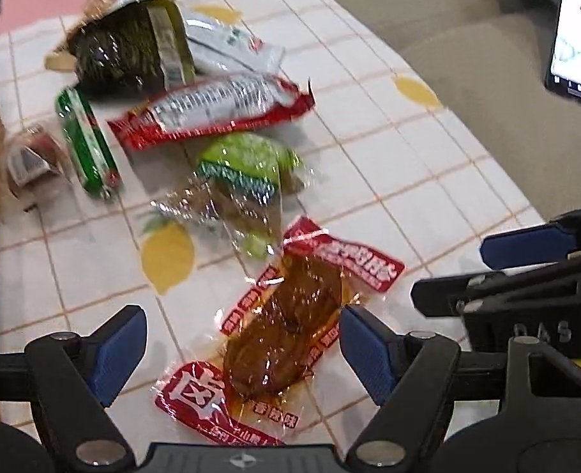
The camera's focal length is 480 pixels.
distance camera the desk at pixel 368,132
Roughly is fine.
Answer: 32 cm.
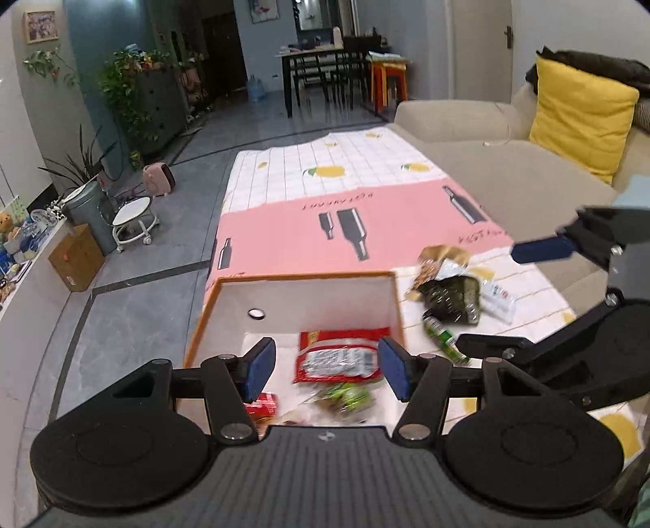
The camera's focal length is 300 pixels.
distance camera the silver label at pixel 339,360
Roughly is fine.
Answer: 34 cm.
